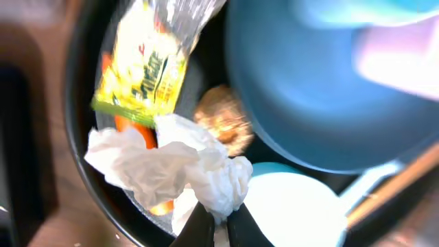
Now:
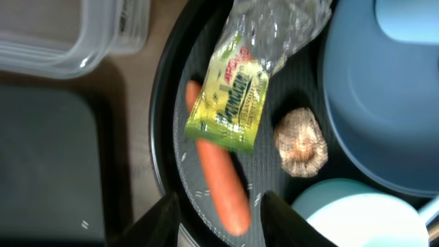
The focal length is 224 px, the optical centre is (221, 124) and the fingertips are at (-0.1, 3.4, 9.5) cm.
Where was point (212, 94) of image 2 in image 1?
[125, 69]
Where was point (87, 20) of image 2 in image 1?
out of view
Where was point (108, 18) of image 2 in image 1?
out of view
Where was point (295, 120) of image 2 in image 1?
[214, 99]
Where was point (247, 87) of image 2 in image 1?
[164, 63]
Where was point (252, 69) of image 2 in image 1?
[168, 43]
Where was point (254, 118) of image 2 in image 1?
[172, 94]
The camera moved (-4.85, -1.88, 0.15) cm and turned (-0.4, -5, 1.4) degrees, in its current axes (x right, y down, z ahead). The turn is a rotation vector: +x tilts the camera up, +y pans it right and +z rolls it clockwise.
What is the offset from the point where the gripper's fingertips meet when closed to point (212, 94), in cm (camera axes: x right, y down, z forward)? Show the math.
Same point in image 1: (125, 69)
Lens distortion: small
With the camera's turn undone = (125, 69) rotated by (0.4, 5, -1.4) degrees = (146, 71)
Parallax in x = 146 − 212 = -66 px
Pixels from centre = 146 − 221 = -75 px
Depth = (focal length × move right − pixels from centre × move ahead) ÷ parallax = (224 × (-4.85) − (-75) × 0.15) ÷ (-66) = (-1086.4 − (-11.25)) ÷ (-66) = -1075.15 ÷ (-66) = 16.3 cm
Right of the camera = (x − centre x) × depth ÷ focal length = (212 − 221) × 16.3 ÷ 224 = -0.7 cm
Down from the camera = (y − centre y) × depth ÷ focal length = (94 − 124) × 16.3 ÷ 224 = -2.2 cm
Offset = (right, down, depth) − fingertips = (-0.7, -2.2, 16.3) − (-0.1, 3.4, 9.5) = (-0.6, -5.6, 6.8) cm
If I closed now, would that point be between the fingertips? no
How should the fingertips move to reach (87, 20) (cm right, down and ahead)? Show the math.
Same point in image 1: out of view, so can't triangulate
Estimated depth ≈ 9.0 cm
Right of the camera = (x − centre x) × depth ÷ focal length = (87 − 221) × 9.0 ÷ 224 = -5.4 cm
Down from the camera = (y − centre y) × depth ÷ focal length = (20 − 124) × 9.0 ÷ 224 = -4.2 cm
Offset = (right, down, depth) − fingertips = (-5.4, -4.2, 9.0) − (-0.1, 3.4, 9.5) = (-5.3, -7.6, -0.5) cm
If I closed now, would that point be between the fingertips? no
